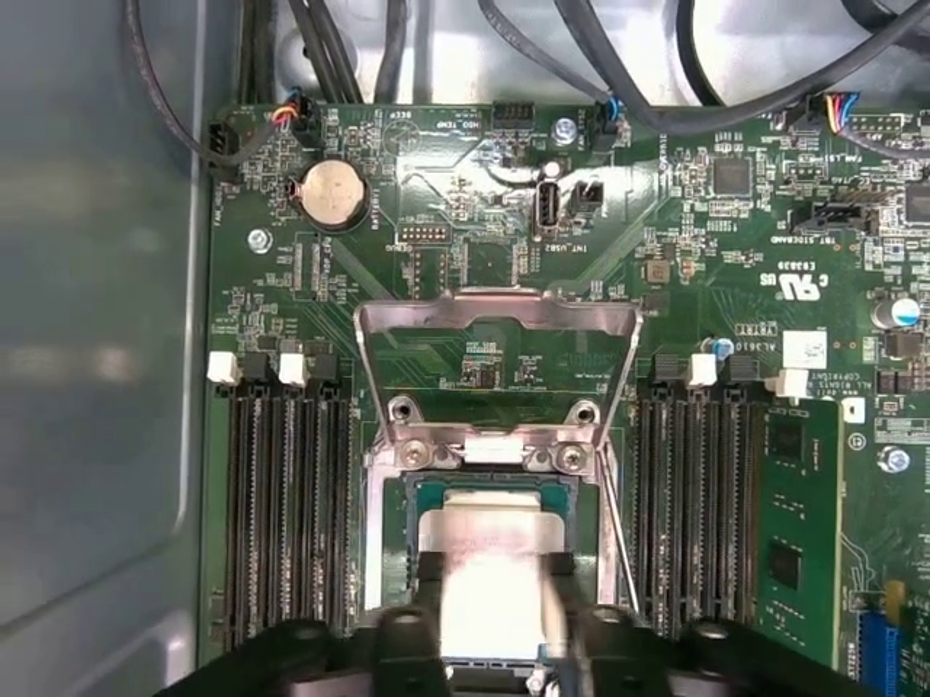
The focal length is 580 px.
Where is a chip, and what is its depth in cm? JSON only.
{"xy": [731, 170], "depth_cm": 17.6}
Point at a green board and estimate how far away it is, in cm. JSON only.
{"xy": [695, 238], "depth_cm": 17.6}
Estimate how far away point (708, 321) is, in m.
0.175
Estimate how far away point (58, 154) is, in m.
0.119
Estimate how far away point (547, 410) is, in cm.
17.6
